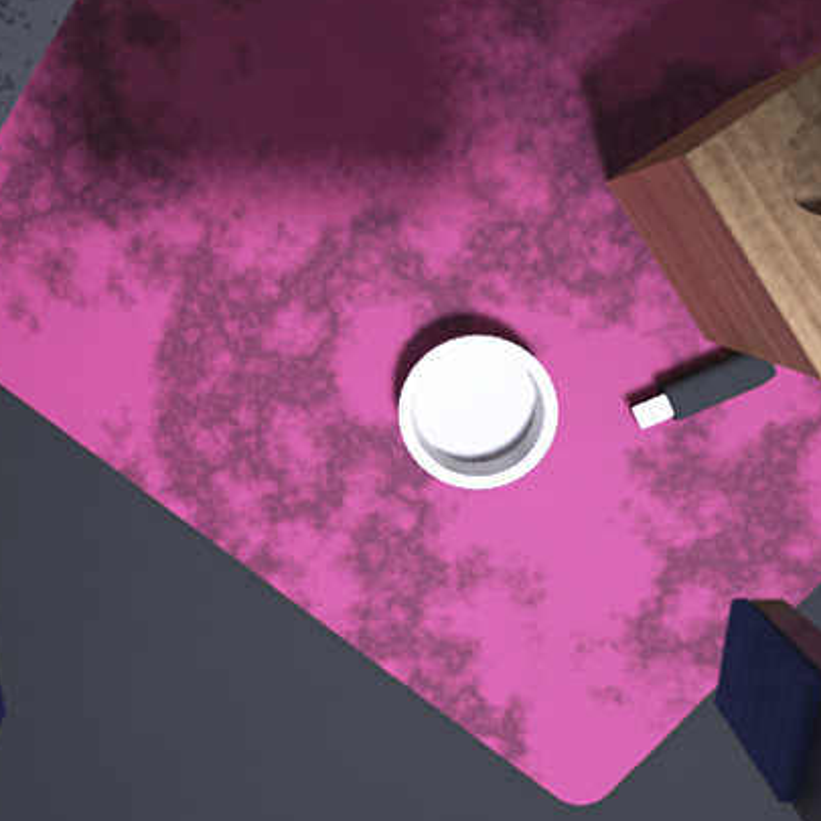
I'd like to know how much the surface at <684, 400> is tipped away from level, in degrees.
1 degree
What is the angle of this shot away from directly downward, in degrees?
13 degrees
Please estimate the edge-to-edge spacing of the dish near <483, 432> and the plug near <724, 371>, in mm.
28 millimeters
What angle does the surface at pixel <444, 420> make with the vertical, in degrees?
90 degrees
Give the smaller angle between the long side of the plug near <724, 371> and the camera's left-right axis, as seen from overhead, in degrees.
25 degrees
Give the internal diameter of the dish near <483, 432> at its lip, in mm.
47 millimeters
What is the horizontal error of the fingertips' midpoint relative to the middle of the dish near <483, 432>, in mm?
27 millimeters
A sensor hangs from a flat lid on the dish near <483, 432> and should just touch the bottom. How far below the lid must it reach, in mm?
14 millimeters
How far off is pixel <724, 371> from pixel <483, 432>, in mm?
86 millimeters
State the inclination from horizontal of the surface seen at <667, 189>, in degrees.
90 degrees
